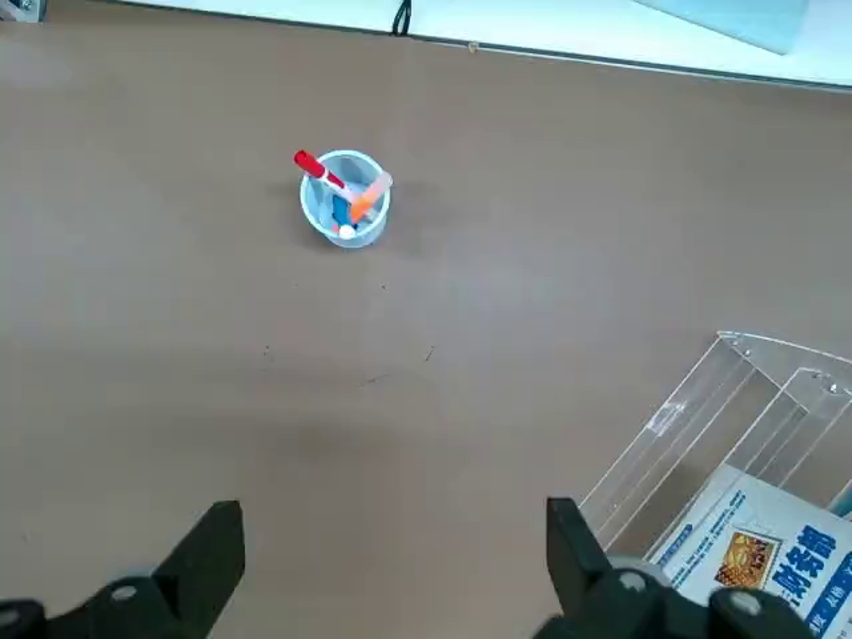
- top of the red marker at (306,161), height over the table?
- ~125 mm.
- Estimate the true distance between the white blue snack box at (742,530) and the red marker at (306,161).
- ~547 mm.
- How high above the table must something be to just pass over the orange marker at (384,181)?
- ~104 mm.
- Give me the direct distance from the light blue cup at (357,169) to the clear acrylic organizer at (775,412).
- ~587 mm.
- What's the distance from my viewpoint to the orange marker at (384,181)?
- ~517 mm.
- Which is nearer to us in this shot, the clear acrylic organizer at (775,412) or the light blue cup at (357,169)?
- The light blue cup.
